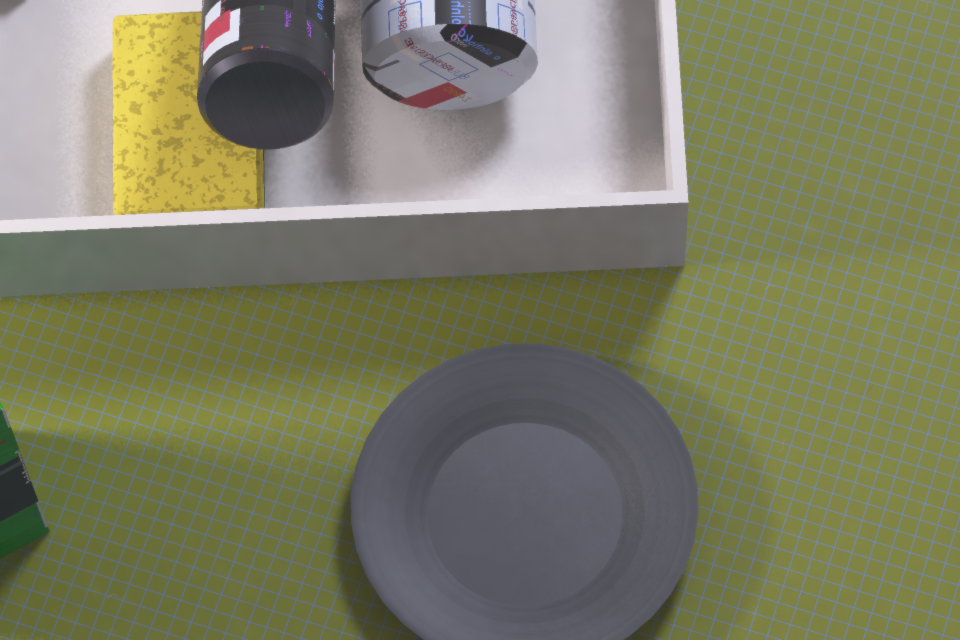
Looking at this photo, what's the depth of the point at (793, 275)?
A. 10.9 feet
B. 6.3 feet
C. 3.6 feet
B
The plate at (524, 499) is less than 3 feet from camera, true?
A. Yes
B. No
B
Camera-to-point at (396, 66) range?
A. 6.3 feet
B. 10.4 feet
A
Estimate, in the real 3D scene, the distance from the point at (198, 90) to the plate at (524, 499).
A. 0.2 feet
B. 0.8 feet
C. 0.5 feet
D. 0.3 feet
B
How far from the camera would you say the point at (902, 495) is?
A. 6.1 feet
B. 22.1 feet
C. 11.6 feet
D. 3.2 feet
A
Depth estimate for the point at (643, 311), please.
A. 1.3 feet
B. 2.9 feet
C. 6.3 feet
C
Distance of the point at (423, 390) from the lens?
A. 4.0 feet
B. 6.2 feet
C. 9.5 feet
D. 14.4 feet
B
